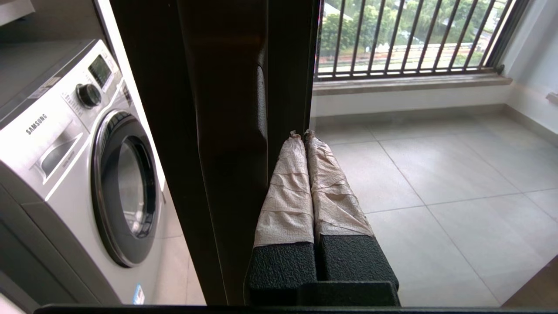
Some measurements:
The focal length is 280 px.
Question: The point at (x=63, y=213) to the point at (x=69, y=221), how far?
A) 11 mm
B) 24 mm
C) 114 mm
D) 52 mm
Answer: B

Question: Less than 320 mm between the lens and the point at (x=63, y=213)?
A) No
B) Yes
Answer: A

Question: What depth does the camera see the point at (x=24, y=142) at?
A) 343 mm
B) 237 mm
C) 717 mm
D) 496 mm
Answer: D

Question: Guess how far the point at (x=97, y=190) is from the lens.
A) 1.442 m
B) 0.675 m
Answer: B

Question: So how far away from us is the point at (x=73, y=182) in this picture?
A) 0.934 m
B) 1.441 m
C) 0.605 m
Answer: C

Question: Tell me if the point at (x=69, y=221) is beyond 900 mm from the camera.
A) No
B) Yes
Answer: A

